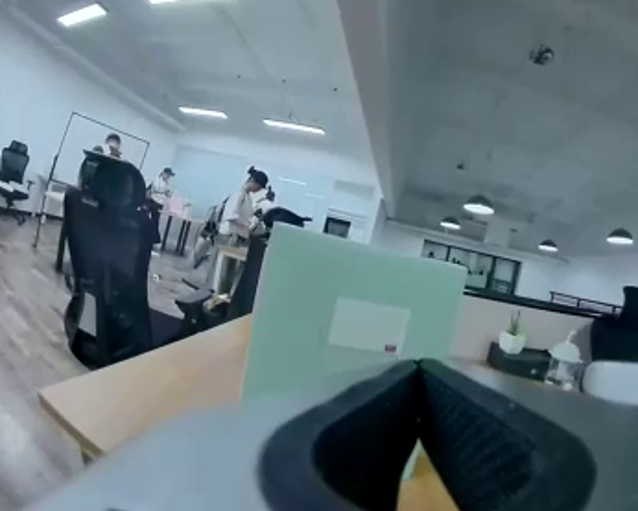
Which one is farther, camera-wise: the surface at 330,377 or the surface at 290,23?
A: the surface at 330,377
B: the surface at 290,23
B
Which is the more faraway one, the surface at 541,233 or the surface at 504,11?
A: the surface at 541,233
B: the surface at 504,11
A
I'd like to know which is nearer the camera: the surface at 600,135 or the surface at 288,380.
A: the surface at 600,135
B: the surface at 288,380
B
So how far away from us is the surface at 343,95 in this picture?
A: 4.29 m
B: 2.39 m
A
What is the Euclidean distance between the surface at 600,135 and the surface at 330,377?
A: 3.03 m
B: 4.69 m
B
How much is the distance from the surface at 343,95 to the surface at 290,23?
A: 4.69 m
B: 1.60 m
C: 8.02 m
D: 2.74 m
B
